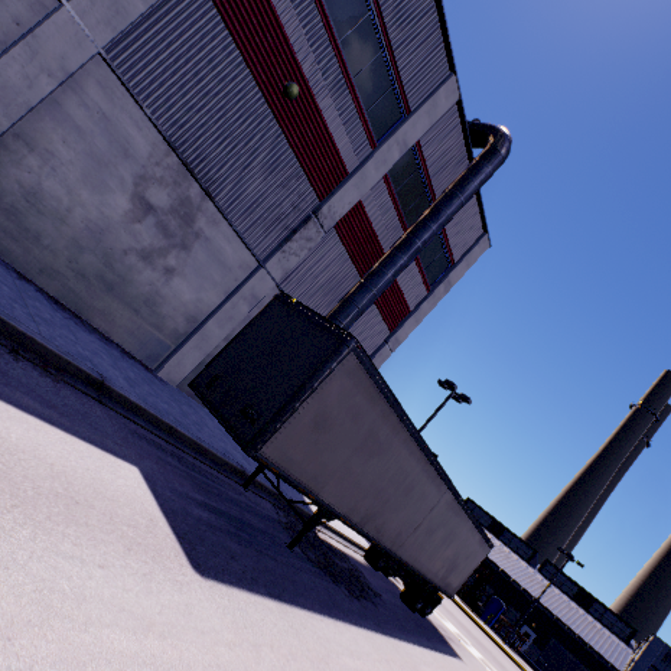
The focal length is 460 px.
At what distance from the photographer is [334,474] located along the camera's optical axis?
9.81m

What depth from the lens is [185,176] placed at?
41.7 ft

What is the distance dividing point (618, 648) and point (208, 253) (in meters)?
58.3

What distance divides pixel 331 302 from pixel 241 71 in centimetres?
857

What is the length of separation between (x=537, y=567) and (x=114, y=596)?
2747 inches

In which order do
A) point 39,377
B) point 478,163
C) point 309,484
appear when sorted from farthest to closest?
1. point 478,163
2. point 309,484
3. point 39,377

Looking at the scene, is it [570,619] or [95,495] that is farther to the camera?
[570,619]

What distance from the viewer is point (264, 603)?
646 cm

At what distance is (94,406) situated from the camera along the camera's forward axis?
7.90m

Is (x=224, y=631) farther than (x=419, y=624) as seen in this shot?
No

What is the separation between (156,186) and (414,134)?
9708 mm

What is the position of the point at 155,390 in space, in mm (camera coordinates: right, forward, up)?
(-4764, 11945, -1460)

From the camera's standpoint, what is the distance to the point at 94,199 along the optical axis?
37.7 ft

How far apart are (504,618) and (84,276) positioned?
2153 inches

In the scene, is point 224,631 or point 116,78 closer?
point 224,631

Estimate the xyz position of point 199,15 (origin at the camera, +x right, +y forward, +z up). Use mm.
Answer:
(-3294, 11357, 7712)

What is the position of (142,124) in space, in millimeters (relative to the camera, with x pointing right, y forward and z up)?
(-4809, 11495, 5202)

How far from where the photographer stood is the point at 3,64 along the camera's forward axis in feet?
30.3

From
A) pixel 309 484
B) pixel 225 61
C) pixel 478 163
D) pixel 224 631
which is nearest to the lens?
pixel 224 631

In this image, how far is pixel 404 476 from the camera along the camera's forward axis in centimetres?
1186

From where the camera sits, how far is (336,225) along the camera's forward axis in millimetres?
16969

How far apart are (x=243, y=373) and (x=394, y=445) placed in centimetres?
412

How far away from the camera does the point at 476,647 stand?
23864mm
